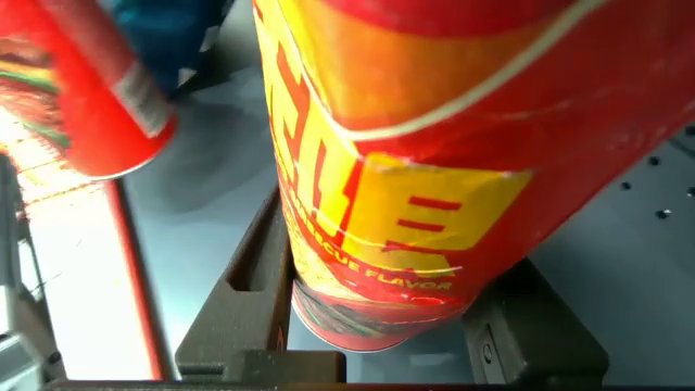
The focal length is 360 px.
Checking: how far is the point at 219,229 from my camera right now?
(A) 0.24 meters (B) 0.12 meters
(A)

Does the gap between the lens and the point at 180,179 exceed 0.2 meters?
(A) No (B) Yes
(B)

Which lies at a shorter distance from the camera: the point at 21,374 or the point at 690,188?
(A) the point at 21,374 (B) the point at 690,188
(B)

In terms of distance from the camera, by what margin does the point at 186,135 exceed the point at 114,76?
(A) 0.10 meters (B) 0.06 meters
(A)

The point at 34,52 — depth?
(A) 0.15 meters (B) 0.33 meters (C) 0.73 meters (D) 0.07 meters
(A)

